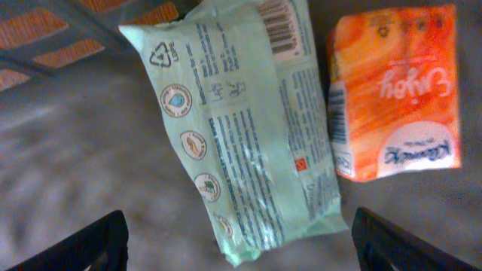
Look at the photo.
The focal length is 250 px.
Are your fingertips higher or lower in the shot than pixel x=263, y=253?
higher

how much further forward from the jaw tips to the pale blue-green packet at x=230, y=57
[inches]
about 0.9 inches

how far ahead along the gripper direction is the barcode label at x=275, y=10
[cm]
about 3.5 centimeters

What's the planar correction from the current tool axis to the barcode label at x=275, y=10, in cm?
1.4 centimeters to the right / 7.4 centimeters up

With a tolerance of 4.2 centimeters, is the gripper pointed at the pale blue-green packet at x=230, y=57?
no

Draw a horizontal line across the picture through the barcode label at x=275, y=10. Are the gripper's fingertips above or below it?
below

